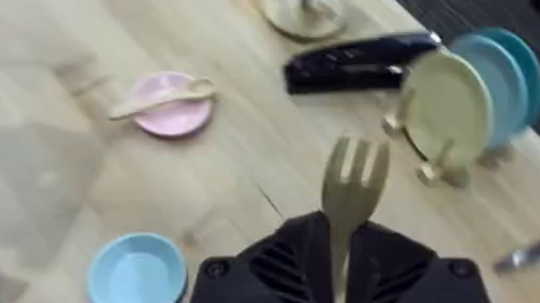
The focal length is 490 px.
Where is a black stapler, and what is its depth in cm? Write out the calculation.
Pixel: (361, 64)
Endpoints: (283, 69), (412, 60)
Span in pixels = sqrt((412 - 283)**2 + (69 - 60)**2) = 129 px
Actual span ~ 14.4 cm
Distance from the camera = focal length * actual span / span in pixels = 490 * 14.4 / 129 = 54.7 cm
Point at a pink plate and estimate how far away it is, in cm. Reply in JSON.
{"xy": [177, 120], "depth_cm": 49.6}
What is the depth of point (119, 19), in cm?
54.7
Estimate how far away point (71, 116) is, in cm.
48.3
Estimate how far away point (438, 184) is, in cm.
52.9
